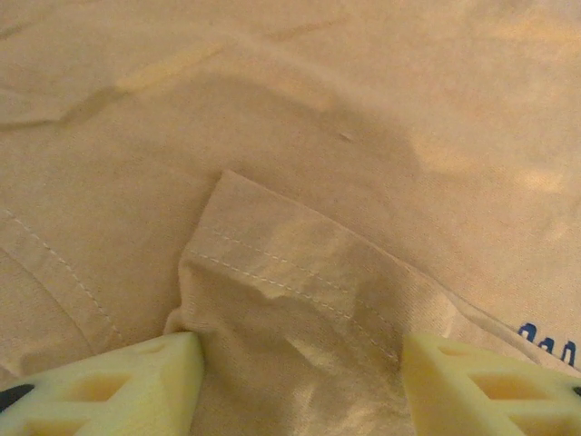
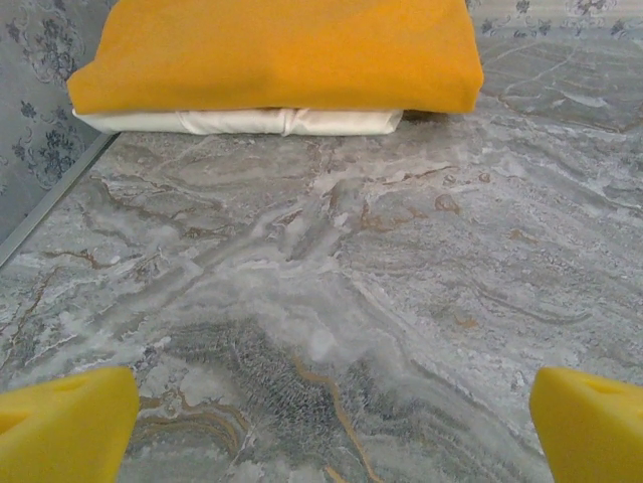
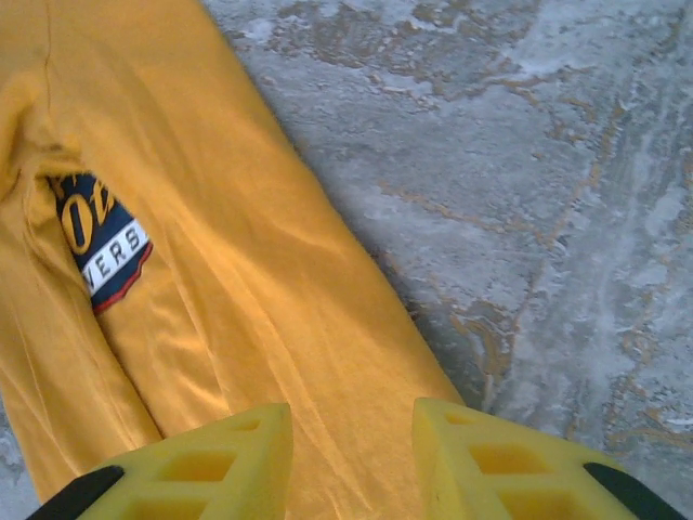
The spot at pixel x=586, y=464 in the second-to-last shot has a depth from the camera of 7.4 cm.
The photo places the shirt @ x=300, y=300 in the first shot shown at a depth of 9.3 cm.
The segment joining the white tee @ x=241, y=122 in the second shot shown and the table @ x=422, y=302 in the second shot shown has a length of 17.3 cm.
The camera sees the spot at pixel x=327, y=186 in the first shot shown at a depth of 10.0 cm.
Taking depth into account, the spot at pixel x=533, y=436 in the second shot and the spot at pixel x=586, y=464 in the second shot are 8.1 cm apart.
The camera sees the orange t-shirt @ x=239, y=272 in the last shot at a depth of 19.6 cm.
